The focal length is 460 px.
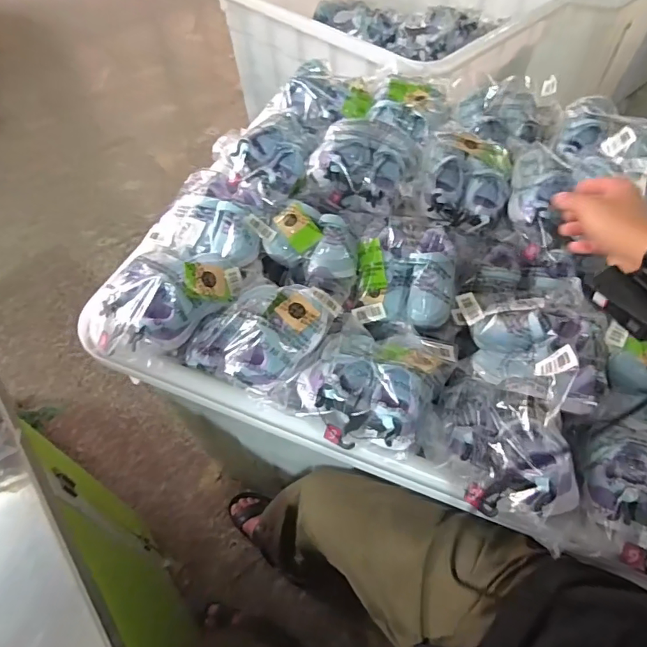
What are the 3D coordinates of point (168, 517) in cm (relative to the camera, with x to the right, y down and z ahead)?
(-37.7, 47.0, 112.7)

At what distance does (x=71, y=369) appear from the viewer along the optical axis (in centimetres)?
135.1

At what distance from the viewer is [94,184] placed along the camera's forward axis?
6.575 feet

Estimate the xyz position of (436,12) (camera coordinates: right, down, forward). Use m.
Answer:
(0.362, -1.001, 1.495)

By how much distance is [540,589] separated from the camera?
0.468 m

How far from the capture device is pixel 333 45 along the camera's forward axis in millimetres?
1344

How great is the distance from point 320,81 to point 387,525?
0.799 m

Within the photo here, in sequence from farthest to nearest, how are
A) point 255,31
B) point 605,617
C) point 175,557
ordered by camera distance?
1. point 255,31
2. point 175,557
3. point 605,617

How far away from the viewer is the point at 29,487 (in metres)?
0.477

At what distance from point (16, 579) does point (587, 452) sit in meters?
0.619

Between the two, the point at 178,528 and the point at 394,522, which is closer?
the point at 394,522

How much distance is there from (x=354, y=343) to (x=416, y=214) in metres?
0.286

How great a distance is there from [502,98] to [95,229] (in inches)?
61.76

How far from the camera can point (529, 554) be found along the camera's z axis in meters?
0.505

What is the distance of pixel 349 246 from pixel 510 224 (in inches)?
9.98

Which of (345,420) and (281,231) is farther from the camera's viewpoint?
(281,231)

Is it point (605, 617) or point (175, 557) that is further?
point (175, 557)

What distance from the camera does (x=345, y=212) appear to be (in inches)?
30.69

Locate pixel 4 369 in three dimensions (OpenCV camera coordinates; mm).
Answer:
(-950, 136, 1384)

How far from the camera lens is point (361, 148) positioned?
781 mm

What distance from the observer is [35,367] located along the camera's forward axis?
4.599 feet

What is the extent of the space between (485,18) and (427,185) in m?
1.245

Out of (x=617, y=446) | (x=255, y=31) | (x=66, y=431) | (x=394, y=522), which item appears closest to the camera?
(x=617, y=446)
